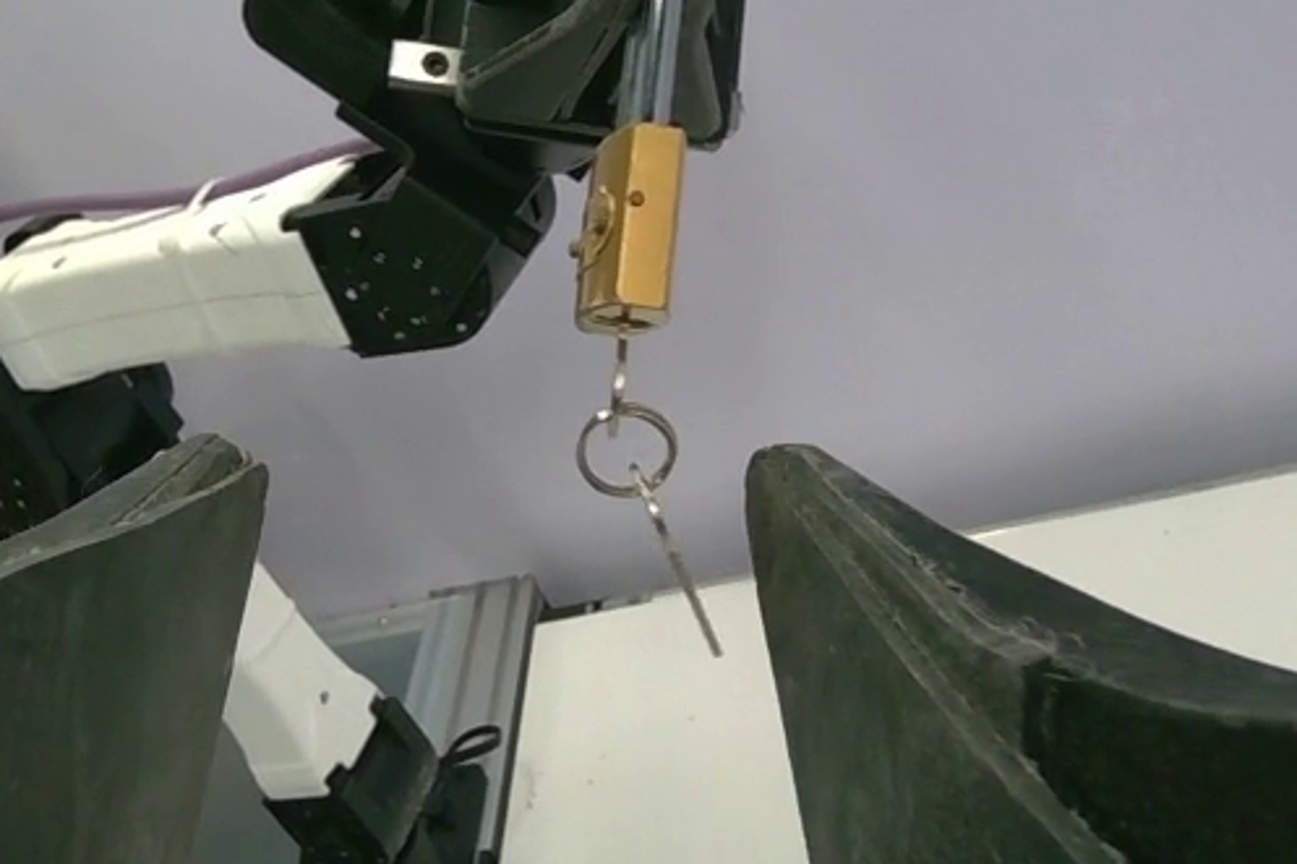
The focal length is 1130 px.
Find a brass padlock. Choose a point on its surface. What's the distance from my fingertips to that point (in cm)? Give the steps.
Where the fingertips would meet: at (499, 459), depth: about 14.9 cm
Brass padlock: at (630, 215), depth: about 15.5 cm
Forward = object depth - fingertip depth = 15.5 - 14.9 = 0.6 cm
Right of the fingertips: about 1.8 cm
Down from the fingertips: about -3.3 cm
Distance = sqrt(forward^2 + right^2 + down^2) = sqrt(0.6^2 + 1.8^2 + (-3.3)^2) = 3.8 cm
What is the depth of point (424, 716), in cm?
81.7
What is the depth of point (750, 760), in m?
0.688
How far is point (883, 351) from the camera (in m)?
0.772
